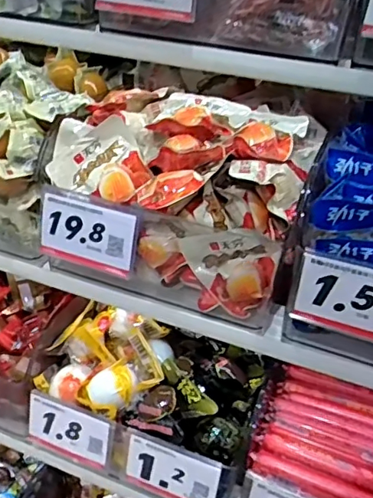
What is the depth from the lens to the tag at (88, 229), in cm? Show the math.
Opposite edges: (40, 221), (135, 247)
Real size across the line of sight ≈ 9.2 cm
Size in pixels = sqrt((135 - 40)^2 + (247 - 221)^2) = 98 px
Focal length ≈ 540 px
Distance = focal length * real size / size in pixels = 540 * 9.2 / 98 = 50.7 cm
